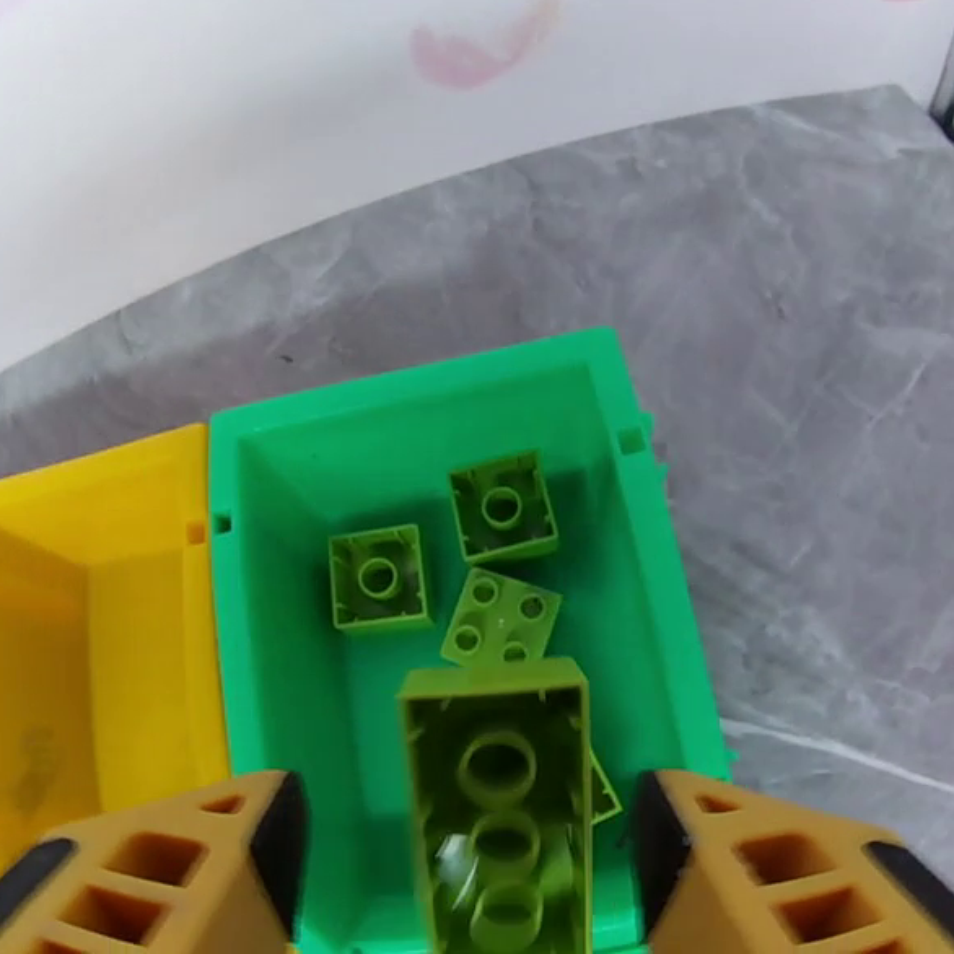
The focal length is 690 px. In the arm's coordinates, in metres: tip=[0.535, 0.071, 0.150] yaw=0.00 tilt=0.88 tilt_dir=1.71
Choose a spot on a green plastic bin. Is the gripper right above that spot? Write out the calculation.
Green plastic bin: pixel (362, 453)
Where the gripper would land: (486, 801)
Error right in the picture ≈ -0.047 m
Error up in the picture ≈ 0.093 m
Picture right, in the arm's axes = (cos(yaw), sin(yaw)) = (cos(0.00), sin(0.00)) = (1.000, 0.000)
Picture up, in the arm's axes = (-sin(yaw), cos(yaw)) = (0.000, 1.000)
Move = error right * picture right + error up * picture up = -0.047 * (1.000, 0.000) + 0.093 * (0.000, 1.000) = (-0.047, 0.093) m
Goal = tip + move = (0.535, 0.071) + (-0.047, 0.093) = (0.488, 0.164) m
Distance to move = sqrt((-0.047)^2 + 0.093^2) = 0.104 m
Lined up (within 0.02 m)? 0.104 >= 0.02, so no
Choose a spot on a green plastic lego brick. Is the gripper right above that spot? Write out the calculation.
Green plastic lego brick: pixel (502, 498)
Where the gripper would land: (486, 801)
Error right in the picture ≈ -0.008 m, after correcting for the viewing angle (in raw pixels, the point is right of the landing spot)
Error up in the picture ≈ 0.087 m
Picture right, in the arm's axes = (cos(yaw), sin(yaw)) = (cos(0.00), sin(0.00)) = (1.000, 0.000)
Picture up, in the arm's axes = (-sin(yaw), cos(yaw)) = (0.000, 1.000)
Move = error right * picture right + error up * picture up = -0.008 * (1.000, 0.000) + 0.087 * (0.000, 1.000) = (-0.008, 0.087) m
Goal = tip + move = (0.535, 0.071) + (-0.008, 0.087) = (0.527, 0.158) m
Distance to move = sqrt((-0.008)^2 + 0.087^2) = 0.087 m
Lined up (within 0.02 m)? 0.087 >= 0.02, so no
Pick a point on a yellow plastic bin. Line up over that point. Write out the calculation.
Yellow plastic bin: pixel (87, 712)
Where the gripper would land: (486, 801)
Error right in the picture ≈ -0.185 m
Error up in the picture ≈ 0.008 m
Picture right, in the arm's axes = (cos(yaw), sin(yaw)) = (cos(0.00), sin(0.00)) = (1.000, 0.000)
Picture up, in the arm's axes = (-sin(yaw), cos(yaw)) = (0.000, 1.000)
Move = error right * picture right + error up * picture up = -0.185 * (1.000, 0.000) + 0.008 * (0.000, 1.000) = (-0.185, 0.008) m
Goal = tip + move = (0.535, 0.071) + (-0.185, 0.008) = (0.350, 0.079) m
Distance to move = sqrt((-0.185)^2 + 0.008^2) = 0.185 m
Lined up to begin with (within 0.02 m)? 0.185 >= 0.02, so no
